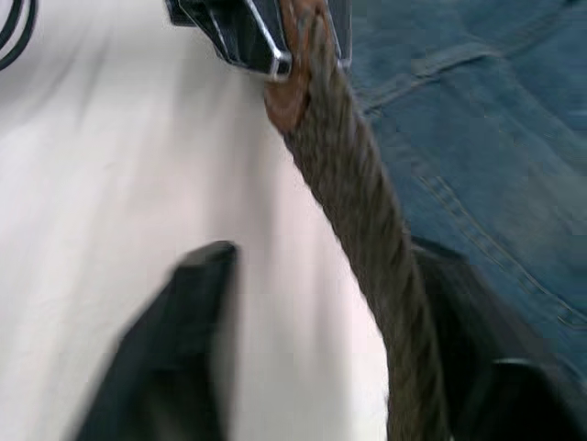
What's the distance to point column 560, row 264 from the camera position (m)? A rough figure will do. around 0.19 metres
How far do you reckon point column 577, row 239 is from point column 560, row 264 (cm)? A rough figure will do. around 2 centimetres
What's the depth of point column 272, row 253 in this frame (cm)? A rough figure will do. around 19 centimetres
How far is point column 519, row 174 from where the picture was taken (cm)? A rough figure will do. around 21 centimetres
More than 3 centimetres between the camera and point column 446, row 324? yes
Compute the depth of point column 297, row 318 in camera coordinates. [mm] around 180 millimetres
